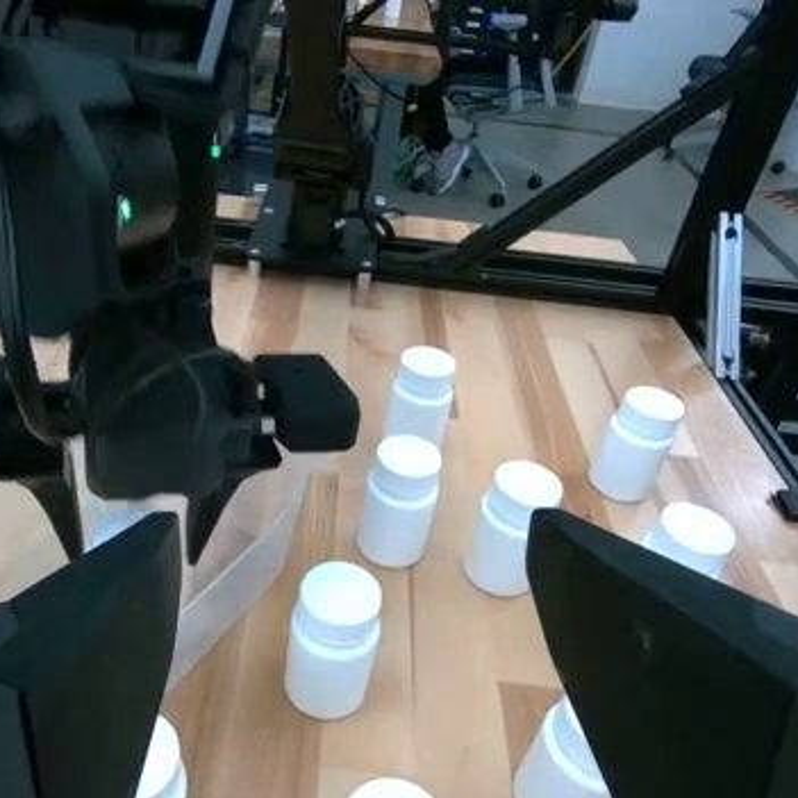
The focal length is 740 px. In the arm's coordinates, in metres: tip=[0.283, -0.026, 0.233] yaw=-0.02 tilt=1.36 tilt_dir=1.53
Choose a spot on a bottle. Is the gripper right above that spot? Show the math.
Bottle: pixel (339, 605)
Spot straight below the gripper: below the picture
Gap right in the picture ~ 0.025 m
Gap up in the picture ~ 0.140 m
Picture right, in the arm's axes = (cos(yaw), sin(yaw)) = (cos(-0.02), sin(-0.02)) = (1.000, -0.020)
Picture up, in the arm's axes = (-sin(yaw), cos(yaw)) = (0.020, 1.000)
Move = gap right * picture right + gap up * picture up = 0.025 * (1.000, -0.020) + 0.140 * (0.020, 1.000) = (0.028, 0.140) m
Goal = tip + move = (0.283, -0.026) + (0.028, 0.140) = (0.311, 0.114) m
Distance to move = sqrt(0.028**2 + 0.140**2) = 0.143 m
Lined up (within 0.02 m)? 0.143 >= 0.02, so no
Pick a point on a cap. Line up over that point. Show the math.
Cap: pixel (651, 410)
Spot straight below the gripper: below the picture
Gap right in the picture ~ 0.227 m
Gap up in the picture ~ 0.309 m
Picture right, in the arm's axes = (cos(yaw), sin(yaw)) = (cos(-0.02), sin(-0.02)) = (1.000, -0.020)
Picture up, in the arm's axes = (-sin(yaw), cos(yaw)) = (0.020, 1.000)
Move = gap right * picture right + gap up * picture up = 0.227 * (1.000, -0.020) + 0.309 * (0.020, 1.000) = (0.233, 0.304) m
Goal = tip + move = (0.283, -0.026) + (0.233, 0.304) = (0.516, 0.278) m
Distance to move = sqrt(0.233**2 + 0.304**2) = 0.383 m
Lined up before the move (within 0.02 m)? 0.383 >= 0.02, so no
